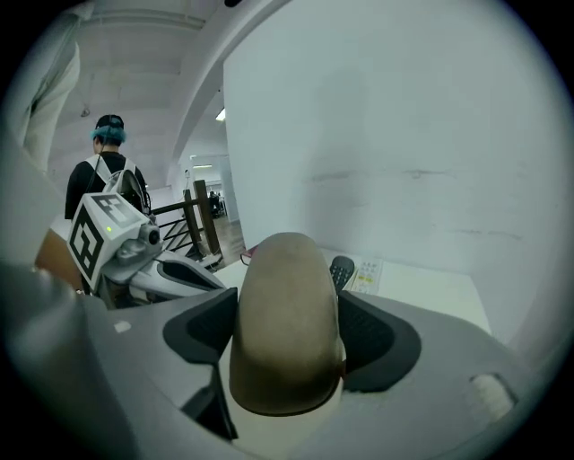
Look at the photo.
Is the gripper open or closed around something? The gripper is closed on a rounded, brownish-grey object.
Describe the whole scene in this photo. A gripper with dark fingers holds a rounded, brownish-grey object over a white table beside a plain, scuffed white wall. Two remote-like objects, one dark and one pale, lie on the table behind it. On the left, a person in a dark top with straps over the shoulders stands facing away, near a white device with black-and-white square markers and a dark railing.
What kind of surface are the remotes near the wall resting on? A white tabletop
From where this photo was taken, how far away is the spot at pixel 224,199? The spot at pixel 224,199 sits about 431.3 cm away.
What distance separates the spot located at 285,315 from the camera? It's about 6.5 cm away.
